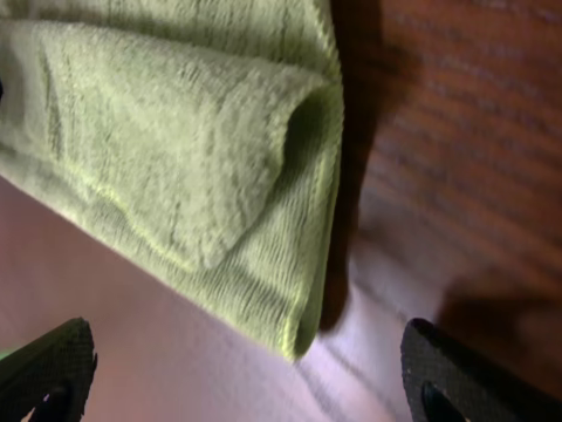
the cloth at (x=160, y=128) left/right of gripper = left
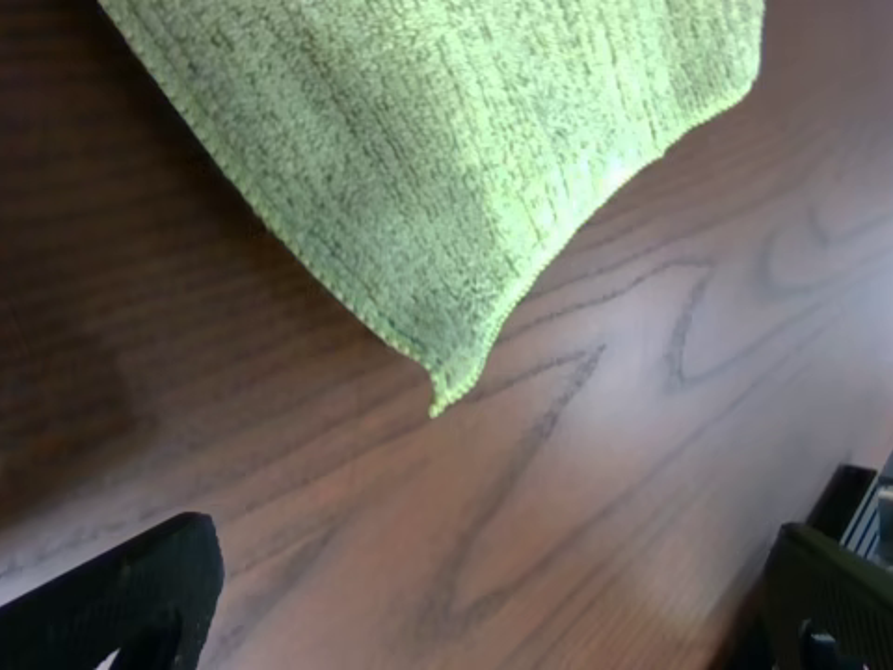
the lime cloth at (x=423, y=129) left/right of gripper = left
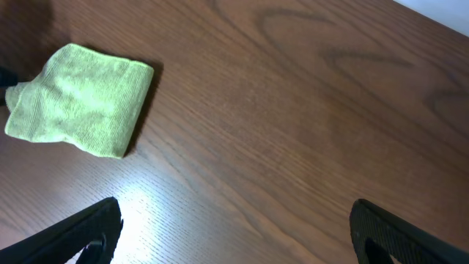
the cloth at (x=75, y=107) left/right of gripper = left
